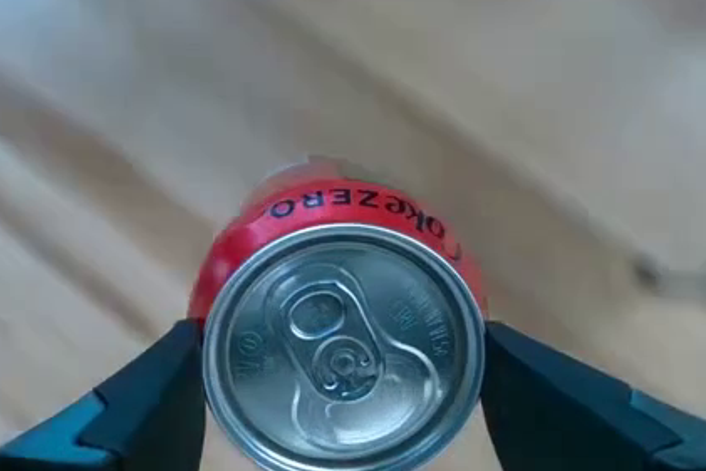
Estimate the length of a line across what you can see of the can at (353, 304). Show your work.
Physical span ≈ 5.9 cm
Endpoints: (268, 470), (409, 198)
Apparent span = √((409 - 268)² + (470 - 198)²) = 306 px
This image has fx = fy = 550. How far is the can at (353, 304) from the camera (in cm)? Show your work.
Distance from the camera = focal length × physical span / apparent span = 550 × 5.9 / 306 = 10.6 cm
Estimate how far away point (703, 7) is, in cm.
25.8
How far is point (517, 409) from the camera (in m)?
0.09
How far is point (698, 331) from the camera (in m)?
0.30
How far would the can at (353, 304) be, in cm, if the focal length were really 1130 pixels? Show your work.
Distance from the camera = focal length × physical span / apparent span = 1130 × 5.9 / 306 = 21.8 cm
